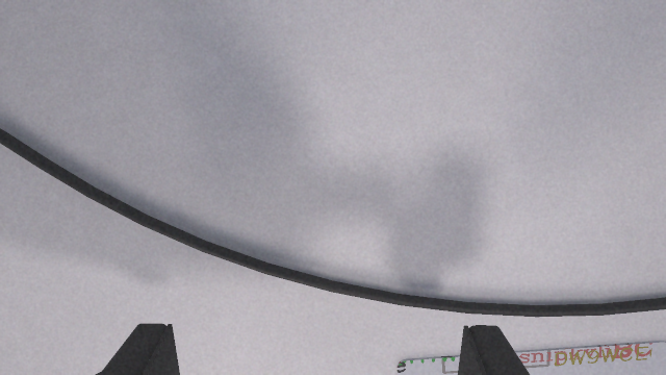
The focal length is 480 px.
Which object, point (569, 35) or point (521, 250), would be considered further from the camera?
point (521, 250)

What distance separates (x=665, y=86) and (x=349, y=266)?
0.318 ft

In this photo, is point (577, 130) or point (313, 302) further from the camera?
point (313, 302)

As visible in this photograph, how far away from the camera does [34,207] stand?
14.3 cm

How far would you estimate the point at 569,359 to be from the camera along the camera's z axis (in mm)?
153

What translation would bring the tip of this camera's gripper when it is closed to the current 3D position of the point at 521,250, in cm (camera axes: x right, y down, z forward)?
(5.9, -2.4, 2.1)

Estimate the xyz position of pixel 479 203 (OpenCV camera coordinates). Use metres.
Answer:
(0.042, 0.005, 0.136)

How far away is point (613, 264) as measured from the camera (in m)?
0.14

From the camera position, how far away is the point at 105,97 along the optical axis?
0.425ft

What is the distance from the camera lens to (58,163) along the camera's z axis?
13.7 cm

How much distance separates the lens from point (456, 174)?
0.13 m

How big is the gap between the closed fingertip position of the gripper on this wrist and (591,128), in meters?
0.09

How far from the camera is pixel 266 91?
127 mm

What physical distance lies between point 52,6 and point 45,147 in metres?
0.04

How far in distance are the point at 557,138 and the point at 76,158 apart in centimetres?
13.4

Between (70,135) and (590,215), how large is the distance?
0.15 metres

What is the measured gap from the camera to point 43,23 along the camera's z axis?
4.85 inches

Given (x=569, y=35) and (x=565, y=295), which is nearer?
(x=569, y=35)

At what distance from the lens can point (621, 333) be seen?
15.0 cm

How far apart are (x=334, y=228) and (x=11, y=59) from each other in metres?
0.10

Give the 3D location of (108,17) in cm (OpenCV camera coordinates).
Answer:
(-5.7, -4.3, 12.2)

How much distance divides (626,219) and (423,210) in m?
0.06

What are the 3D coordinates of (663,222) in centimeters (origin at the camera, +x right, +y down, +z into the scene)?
(9.4, 1.0, 13.6)
